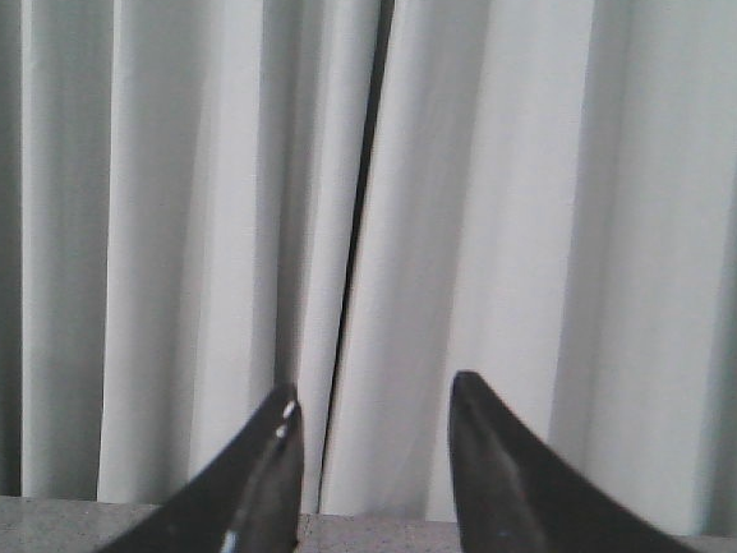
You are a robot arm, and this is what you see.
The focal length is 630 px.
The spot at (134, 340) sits 0.675 m from the camera.
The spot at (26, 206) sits 0.656 m from the camera.
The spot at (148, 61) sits 0.630 m from the camera.
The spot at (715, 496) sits 0.706 m from the camera.
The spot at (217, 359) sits 0.680 m from the camera.
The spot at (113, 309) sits 0.660 m from the camera.
